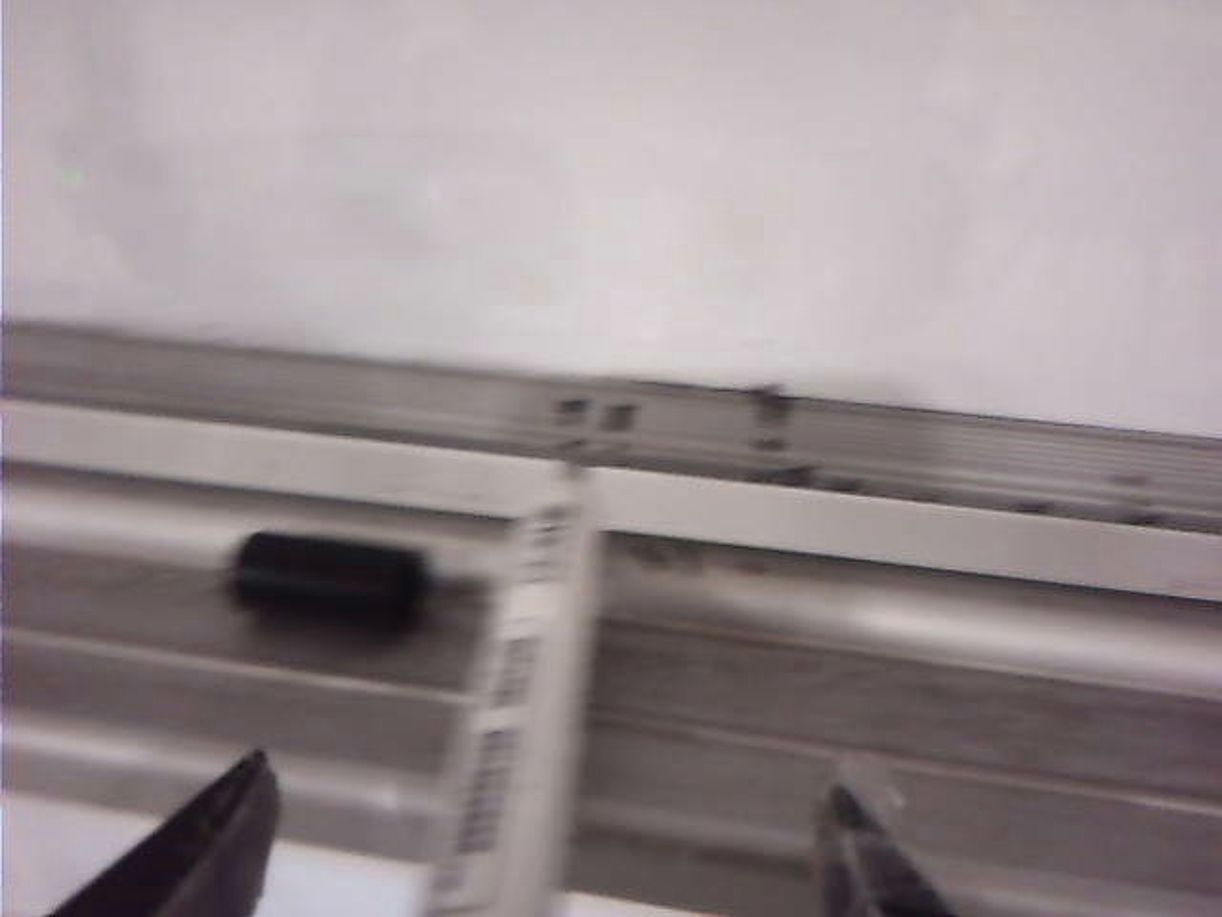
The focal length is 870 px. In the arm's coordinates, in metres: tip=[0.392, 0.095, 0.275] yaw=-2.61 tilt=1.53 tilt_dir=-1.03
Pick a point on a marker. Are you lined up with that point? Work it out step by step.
Marker: pixel (518, 707)
Going straight down, the gripper lands at: (549, 807)
Offset right in the image: about -0.003 m
Offset up in the image: about 0.007 m
Image right, in the arm's axes = (cos(yaw), sin(yaw)) = (cos(-2.61), sin(-2.61)) = (-0.862, -0.507)
Image up, in the arm's axes = (-sin(yaw), cos(yaw)) = (0.507, -0.862)
Move = offset right * image right + offset up * image up = -0.003 * (-0.862, -0.507) + 0.007 * (0.507, -0.862) = (0.006, -0.005) m
Target = tip + move = (0.392, 0.095) + (0.006, -0.005) = (0.398, 0.090) m
Length of the move = sqrt(0.006^2 + (-0.005)^2) = 0.008 m
Lined up (within 0.02 m)? 0.008 < 0.02, so yes
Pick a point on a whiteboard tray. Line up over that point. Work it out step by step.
Whiteboard tray: pixel (917, 667)
Going straight down, the gripper lands at: (549, 807)
Offset right in the image: about 0.060 m
Offset up in the image: about 0.038 m
Image right, in the arm's axes = (cos(yaw), sin(yaw)) = (cos(-2.61), sin(-2.61)) = (-0.862, -0.507)
Image up, in the arm's axes = (-sin(yaw), cos(yaw)) = (0.507, -0.862)
Move = offset right * image right + offset up * image up = 0.060 * (-0.862, -0.507) + 0.038 * (0.507, -0.862) = (-0.032, -0.063) m
Target = tip + move = (0.392, 0.095) + (-0.032, -0.063) = (0.360, 0.032) m
Length of the move = sqrt((-0.032)^2 + (-0.063)^2) = 0.071 m
Lined up already (within 0.02 m)? 0.071 >= 0.02, so no
